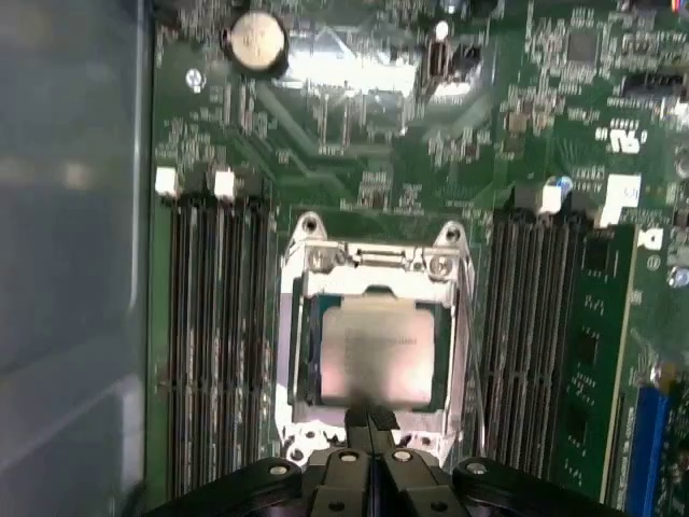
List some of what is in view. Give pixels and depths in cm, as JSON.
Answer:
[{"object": "bare motherboard", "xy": [355, 141], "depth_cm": 16.6}]

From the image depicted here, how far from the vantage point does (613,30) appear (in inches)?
6.43

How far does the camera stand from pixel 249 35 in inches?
6.16

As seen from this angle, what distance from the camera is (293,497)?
0.103 meters

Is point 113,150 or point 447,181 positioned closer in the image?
point 113,150

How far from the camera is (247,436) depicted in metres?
0.176

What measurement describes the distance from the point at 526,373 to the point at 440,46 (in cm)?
13.0

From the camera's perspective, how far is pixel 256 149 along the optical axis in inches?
6.55

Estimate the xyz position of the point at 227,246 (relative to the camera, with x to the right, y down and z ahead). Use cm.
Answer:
(-4.5, -0.7, 16.7)

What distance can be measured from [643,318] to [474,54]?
126 millimetres

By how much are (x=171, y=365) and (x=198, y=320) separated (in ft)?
0.072

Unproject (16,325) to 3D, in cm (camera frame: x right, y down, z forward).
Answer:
(-8.1, 1.5, 10.5)

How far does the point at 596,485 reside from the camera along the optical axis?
0.148 meters

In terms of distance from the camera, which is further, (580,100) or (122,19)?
(580,100)

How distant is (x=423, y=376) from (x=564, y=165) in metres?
0.100

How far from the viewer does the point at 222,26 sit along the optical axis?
0.162m

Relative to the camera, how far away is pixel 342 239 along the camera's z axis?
16.9cm
